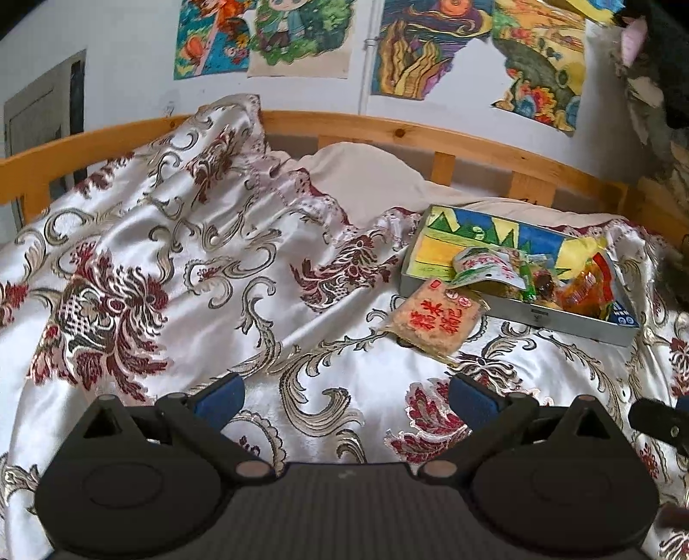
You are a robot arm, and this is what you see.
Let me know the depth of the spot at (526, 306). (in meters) Roughly 0.340 m
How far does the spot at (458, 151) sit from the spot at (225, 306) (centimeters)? Roughly 57.5 cm
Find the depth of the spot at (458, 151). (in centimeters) Roughly 60.4 cm
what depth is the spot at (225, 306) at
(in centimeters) Roughly 28.8 cm
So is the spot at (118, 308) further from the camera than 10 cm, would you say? Yes
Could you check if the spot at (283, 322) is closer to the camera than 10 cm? No
